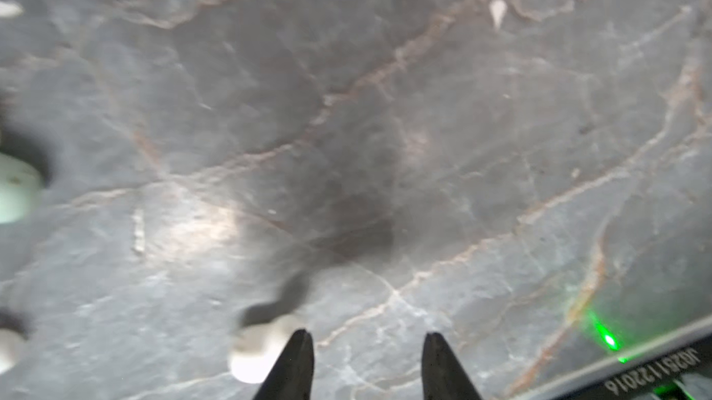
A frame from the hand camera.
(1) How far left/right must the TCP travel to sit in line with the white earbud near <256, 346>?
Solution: 0.039 meters to the left.
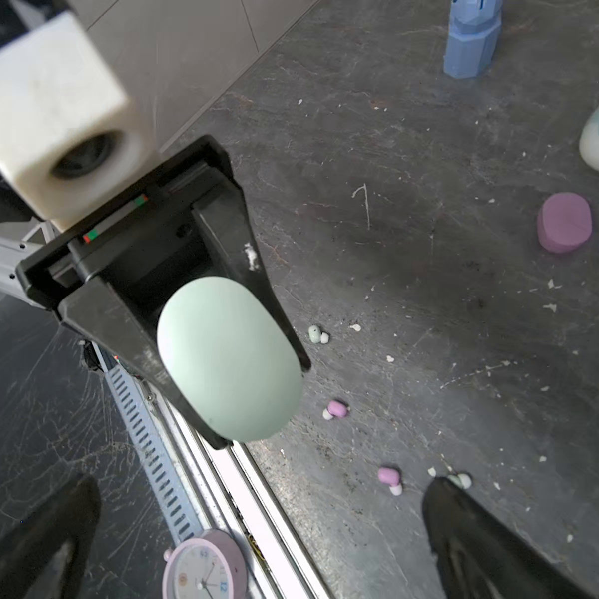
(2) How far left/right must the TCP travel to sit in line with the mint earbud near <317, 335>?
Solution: 0.070 meters to the right.
